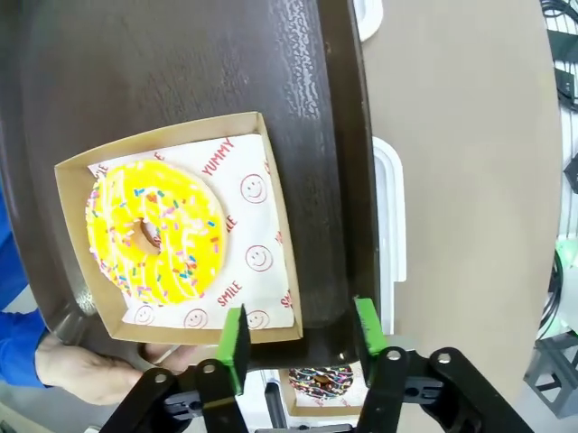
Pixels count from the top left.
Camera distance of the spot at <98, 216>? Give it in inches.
6.6 inches
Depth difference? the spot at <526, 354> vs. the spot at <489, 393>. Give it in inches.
13.6 inches
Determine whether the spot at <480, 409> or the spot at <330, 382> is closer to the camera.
the spot at <480, 409>
